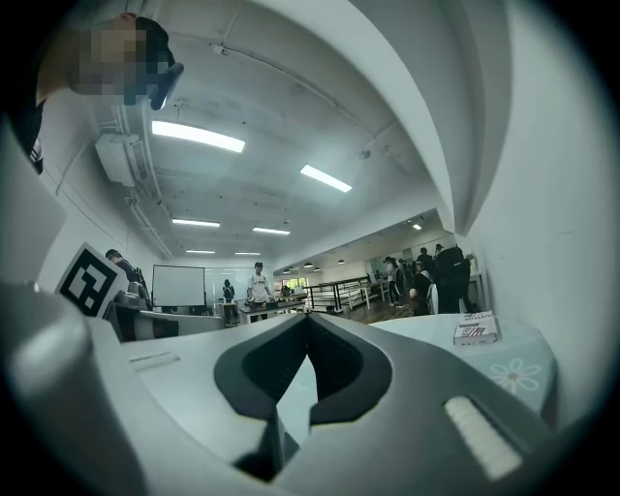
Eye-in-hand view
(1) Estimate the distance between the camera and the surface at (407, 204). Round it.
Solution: About 2.9 meters
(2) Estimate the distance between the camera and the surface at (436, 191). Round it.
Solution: About 2.4 meters
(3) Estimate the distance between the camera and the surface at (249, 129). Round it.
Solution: About 1.8 meters
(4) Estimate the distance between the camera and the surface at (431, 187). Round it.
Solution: About 2.5 meters
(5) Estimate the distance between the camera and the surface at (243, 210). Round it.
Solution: About 4.3 meters
